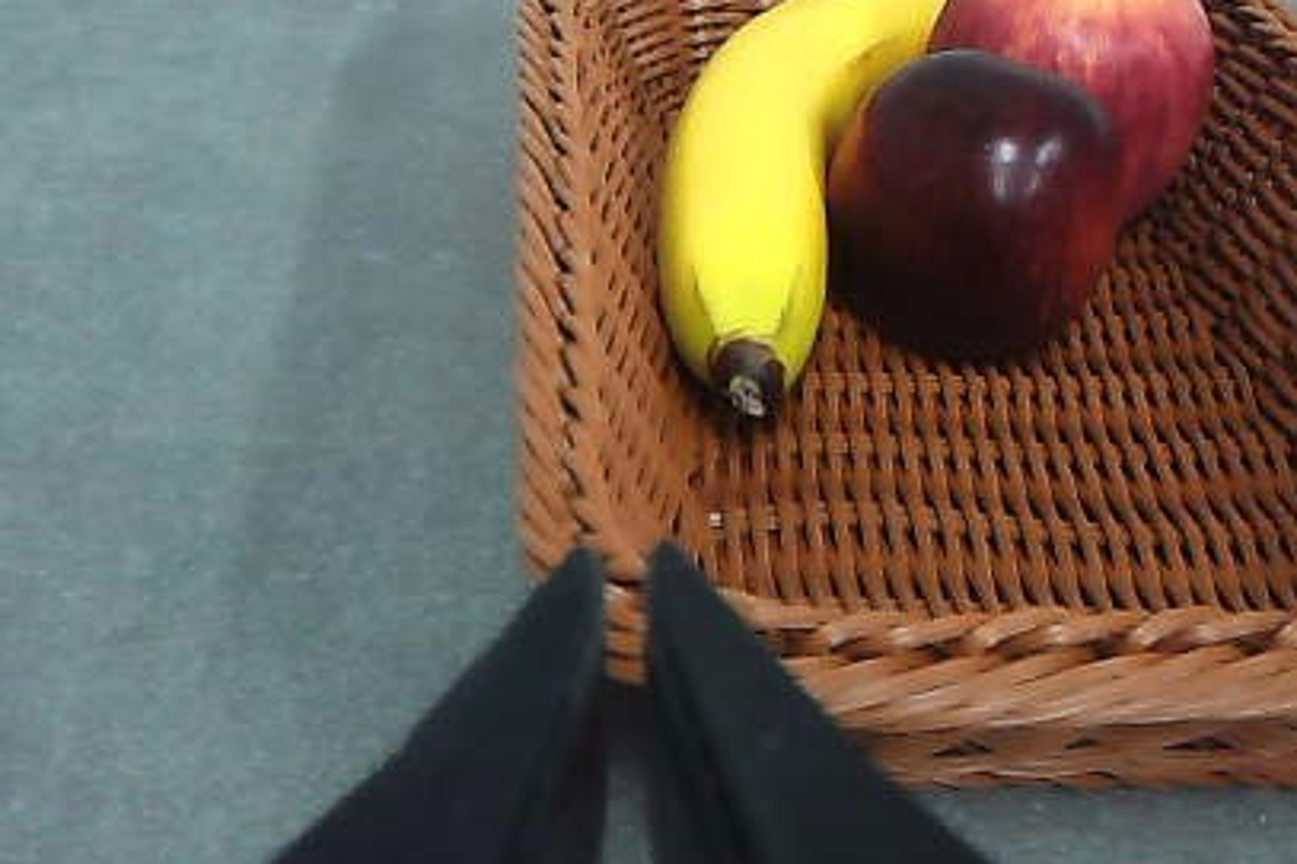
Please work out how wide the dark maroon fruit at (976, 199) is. about 6.3 centimetres
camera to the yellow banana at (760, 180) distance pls about 31.4 centimetres
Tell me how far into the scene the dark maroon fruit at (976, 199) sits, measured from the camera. about 29.9 centimetres
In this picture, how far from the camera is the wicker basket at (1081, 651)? about 19.2 centimetres
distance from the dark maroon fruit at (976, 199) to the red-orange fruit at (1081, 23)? about 6.5 centimetres
